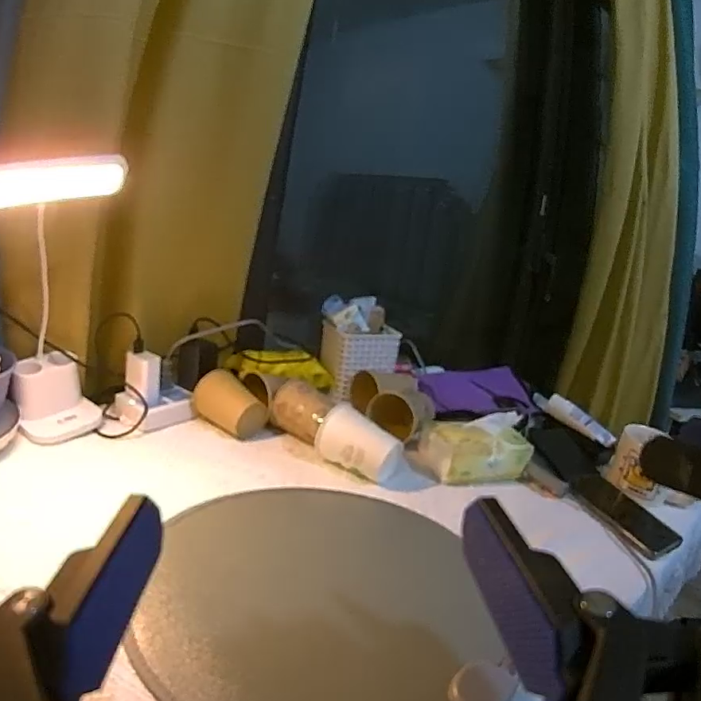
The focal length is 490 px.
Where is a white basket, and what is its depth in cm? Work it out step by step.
Pixel: (344, 351)
Edges: (320, 359), (395, 365)
Size in pixels = √((395 - 320)² + (365 - 359)²) = 75 px
Actual size ≈ 11.6 cm
Depth = focal length × actual size / size in pixels = 490 × 11.6 / 75 = 75.8 cm
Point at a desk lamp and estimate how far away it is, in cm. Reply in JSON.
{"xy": [56, 412], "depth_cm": 54.0}
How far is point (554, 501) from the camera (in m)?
0.519
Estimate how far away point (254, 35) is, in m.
0.501
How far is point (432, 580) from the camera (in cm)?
37.7
